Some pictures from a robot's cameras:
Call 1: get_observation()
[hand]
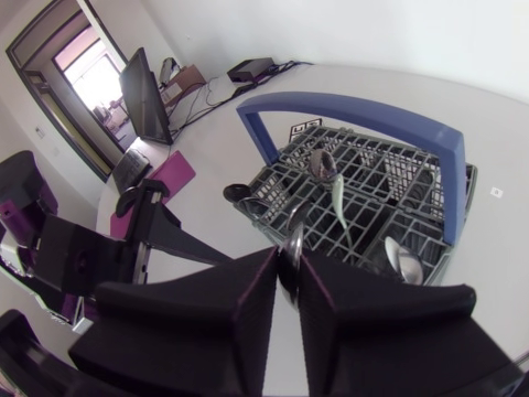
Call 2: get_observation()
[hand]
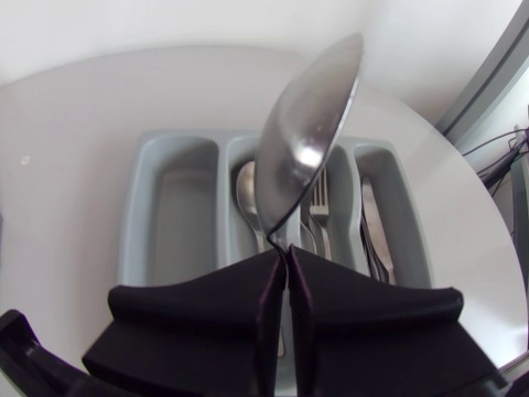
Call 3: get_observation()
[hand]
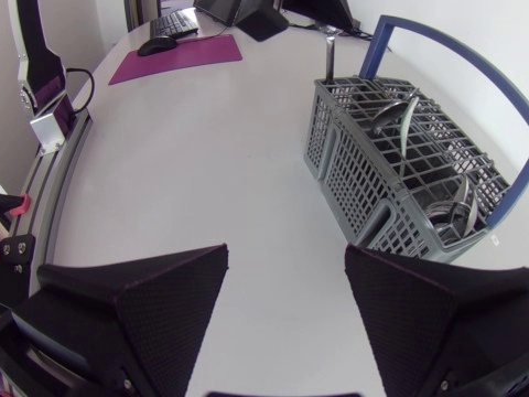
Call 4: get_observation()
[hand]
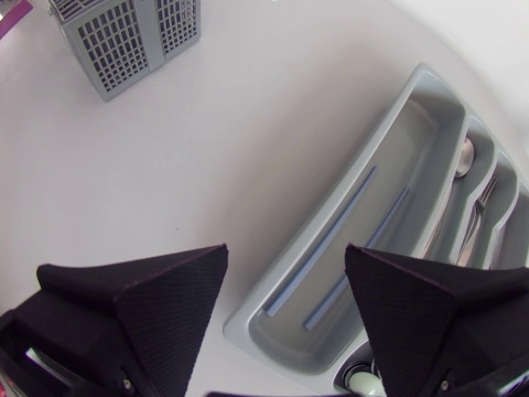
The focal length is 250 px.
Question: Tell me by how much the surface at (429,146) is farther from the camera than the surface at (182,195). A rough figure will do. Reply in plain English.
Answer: Compared with the surface at (182,195), the surface at (429,146) is farther from the lens by 0.05 m.

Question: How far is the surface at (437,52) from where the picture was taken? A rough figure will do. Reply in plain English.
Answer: The distance from the camera to the surface at (437,52) is 0.35 m.

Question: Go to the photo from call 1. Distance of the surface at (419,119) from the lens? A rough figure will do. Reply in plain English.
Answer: Along the camera's viewing axis, the surface at (419,119) is 0.11 m out.

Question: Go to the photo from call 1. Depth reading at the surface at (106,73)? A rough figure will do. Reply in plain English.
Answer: The distance between the lens and the surface at (106,73) is 3.11 m.

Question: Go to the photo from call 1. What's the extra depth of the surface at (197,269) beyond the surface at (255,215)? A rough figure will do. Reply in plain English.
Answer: The distance from the camera to the surface at (197,269) exceeds that to the surface at (255,215) by 0.17 m.

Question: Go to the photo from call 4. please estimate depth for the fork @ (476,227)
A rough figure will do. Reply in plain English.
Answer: From where the picture was taken, the fork @ (476,227) is about 0.23 m away.

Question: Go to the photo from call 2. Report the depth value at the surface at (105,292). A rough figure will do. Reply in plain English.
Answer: The depth at the surface at (105,292) is 0.20 m.

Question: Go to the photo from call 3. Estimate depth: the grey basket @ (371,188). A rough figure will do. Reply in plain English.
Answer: Seen from the camera, the grey basket @ (371,188) lies at a depth of 0.20 m.

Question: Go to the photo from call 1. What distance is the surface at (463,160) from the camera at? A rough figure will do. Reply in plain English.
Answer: The camera is separated from the surface at (463,160) by 0.10 m.

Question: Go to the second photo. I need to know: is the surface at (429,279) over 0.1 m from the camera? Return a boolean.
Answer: true

